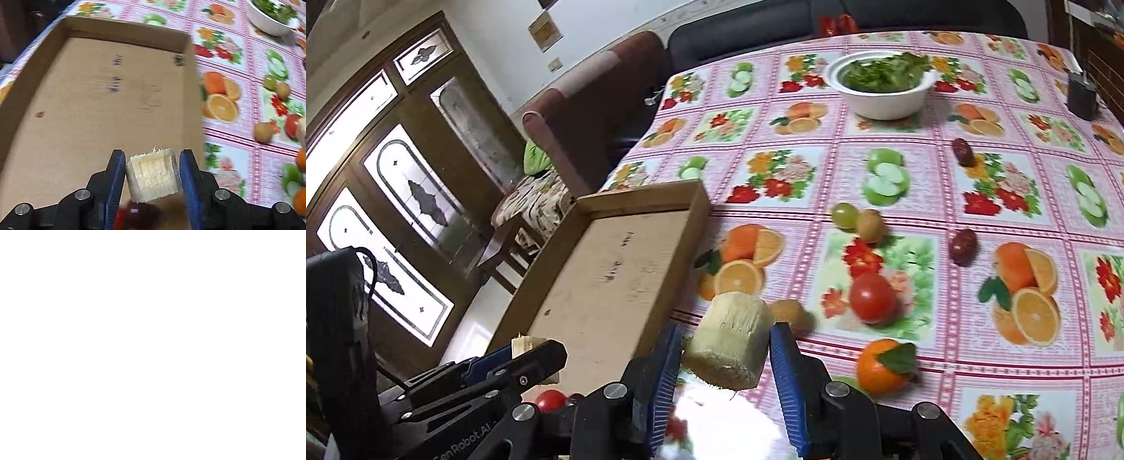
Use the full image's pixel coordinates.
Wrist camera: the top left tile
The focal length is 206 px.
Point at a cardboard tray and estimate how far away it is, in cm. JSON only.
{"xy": [22, 97], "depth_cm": 21.2}
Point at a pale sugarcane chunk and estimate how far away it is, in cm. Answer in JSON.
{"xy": [154, 179], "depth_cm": 10.2}
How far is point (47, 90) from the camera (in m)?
0.238
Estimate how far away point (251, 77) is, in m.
0.306
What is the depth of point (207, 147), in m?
0.224
